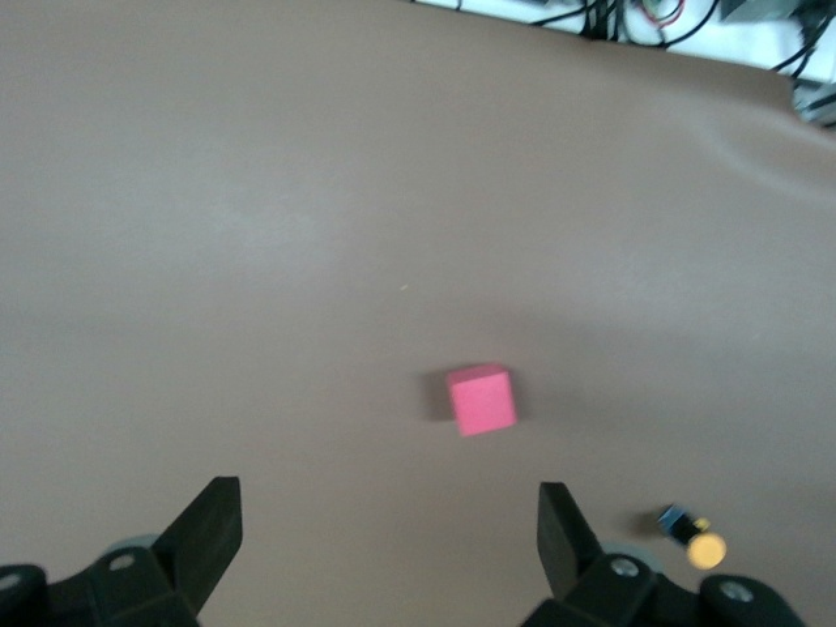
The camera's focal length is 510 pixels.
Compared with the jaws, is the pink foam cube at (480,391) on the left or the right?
right
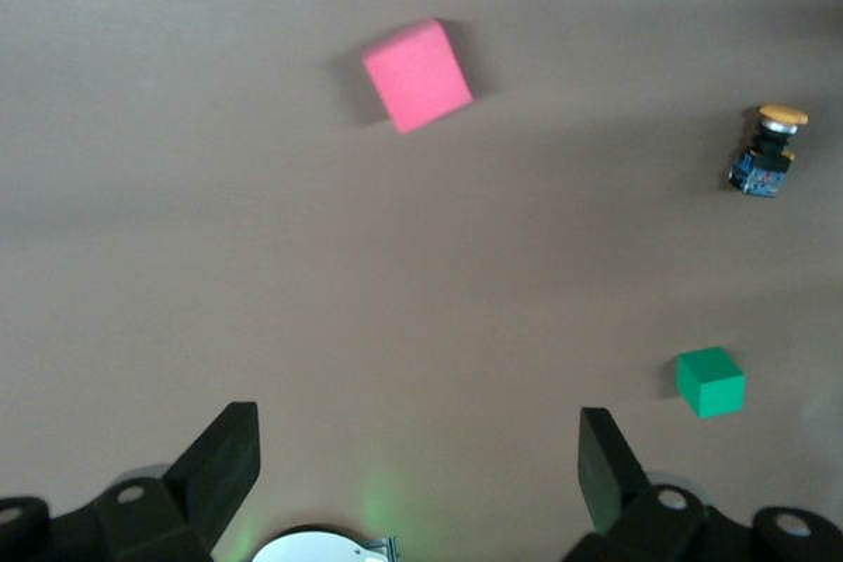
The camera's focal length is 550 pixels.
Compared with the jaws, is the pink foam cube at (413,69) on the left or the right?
left
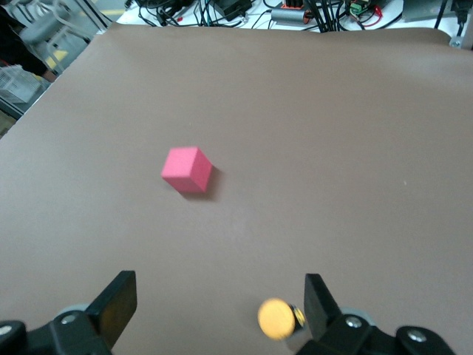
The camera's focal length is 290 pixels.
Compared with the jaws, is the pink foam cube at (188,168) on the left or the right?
left
